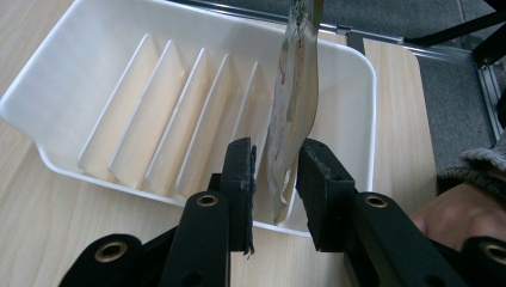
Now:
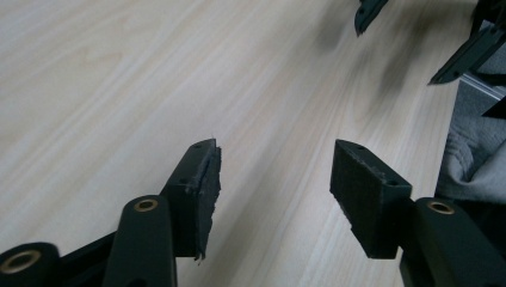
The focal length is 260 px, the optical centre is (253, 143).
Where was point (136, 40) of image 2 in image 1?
out of view
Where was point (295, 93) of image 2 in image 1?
out of view
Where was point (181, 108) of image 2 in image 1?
out of view
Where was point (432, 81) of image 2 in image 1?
moved
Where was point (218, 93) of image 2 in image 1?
out of view
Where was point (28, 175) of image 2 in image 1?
out of view
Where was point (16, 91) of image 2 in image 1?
out of view
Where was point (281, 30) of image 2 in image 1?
out of view
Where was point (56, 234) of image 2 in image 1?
out of view
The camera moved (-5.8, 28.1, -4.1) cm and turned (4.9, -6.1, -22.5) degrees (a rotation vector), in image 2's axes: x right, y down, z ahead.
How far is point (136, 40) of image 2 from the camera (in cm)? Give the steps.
In image 1: out of view, so can't triangulate
Depth ≈ 19.1 cm
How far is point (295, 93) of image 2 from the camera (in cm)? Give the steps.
In image 1: out of view, so can't triangulate
Depth ≈ 19.4 cm
